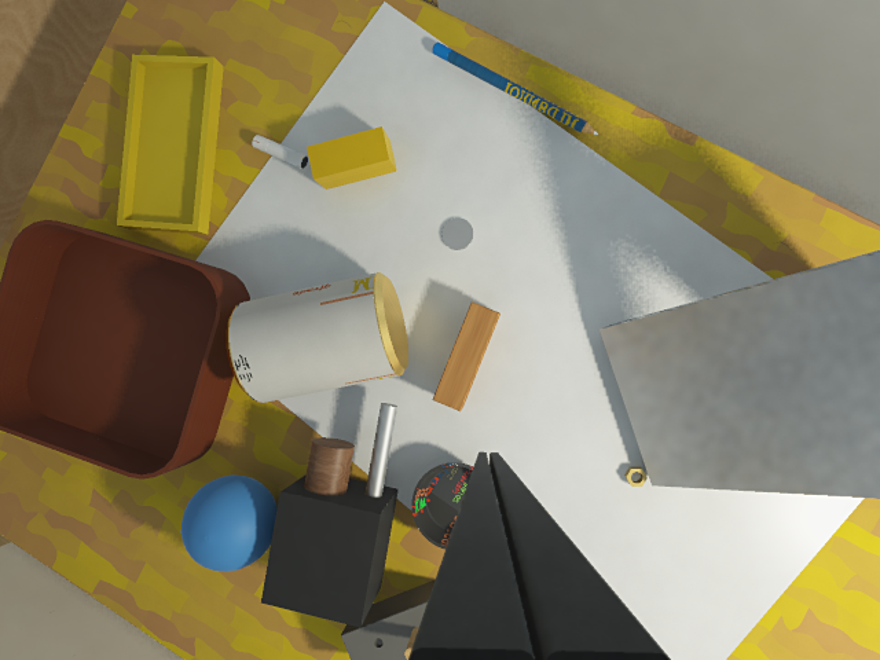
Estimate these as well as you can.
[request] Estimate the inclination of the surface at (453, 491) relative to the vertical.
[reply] 90°.
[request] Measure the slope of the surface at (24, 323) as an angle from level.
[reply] 90°.
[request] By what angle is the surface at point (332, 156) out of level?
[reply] 0°.
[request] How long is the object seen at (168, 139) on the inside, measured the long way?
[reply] 12.6 centimeters.
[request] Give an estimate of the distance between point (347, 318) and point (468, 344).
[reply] 8.9 centimeters.
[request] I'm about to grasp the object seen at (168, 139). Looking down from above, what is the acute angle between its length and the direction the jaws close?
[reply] 85°.
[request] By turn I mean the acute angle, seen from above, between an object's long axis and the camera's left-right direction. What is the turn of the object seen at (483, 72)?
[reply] 31°.
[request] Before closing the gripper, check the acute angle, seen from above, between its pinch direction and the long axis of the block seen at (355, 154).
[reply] 13°.
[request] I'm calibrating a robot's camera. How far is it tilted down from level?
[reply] 83°.
